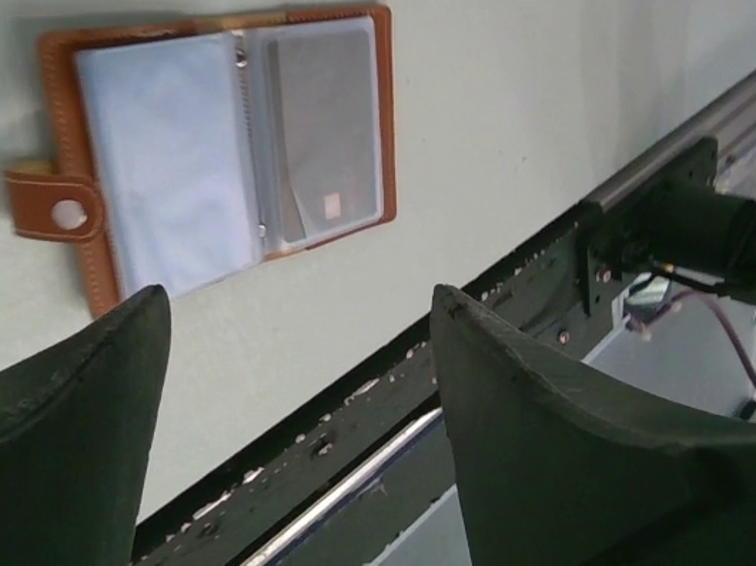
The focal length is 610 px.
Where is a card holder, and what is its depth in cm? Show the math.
Position in the image: (220, 167)
Opposite edges: (191, 21), (214, 281)
Span in pixels = √((214 − 191)² + (281 − 21)²) = 261 px
True span ≈ 10.1 cm
Depth = focal length × true span / span in pixels = 610 × 10.1 / 261 = 23.6 cm
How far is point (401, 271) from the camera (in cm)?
33.5
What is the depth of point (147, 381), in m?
0.125
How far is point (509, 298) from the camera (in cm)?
40.1
